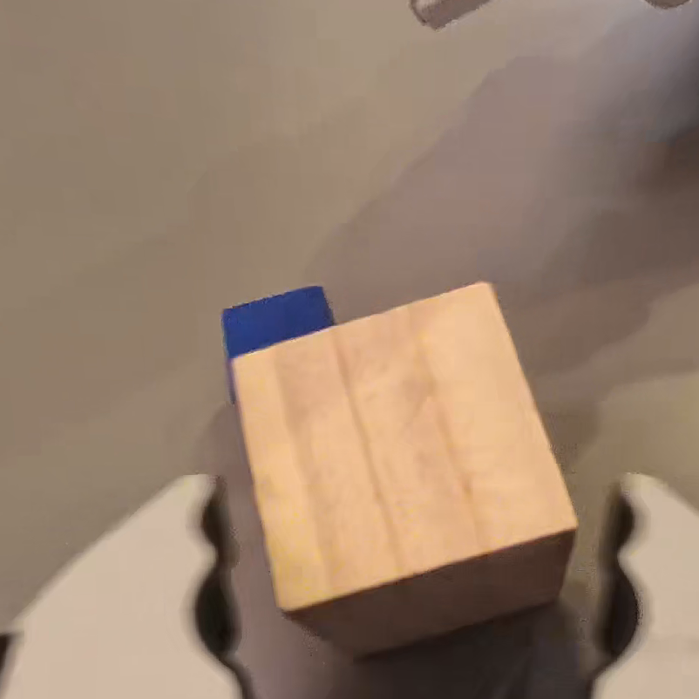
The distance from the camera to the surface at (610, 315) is 18 cm.
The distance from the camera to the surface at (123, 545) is 10 cm.
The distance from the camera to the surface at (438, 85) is 24 cm.
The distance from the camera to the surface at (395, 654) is 15 cm.
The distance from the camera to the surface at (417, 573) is 11 cm.
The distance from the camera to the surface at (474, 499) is 11 cm.
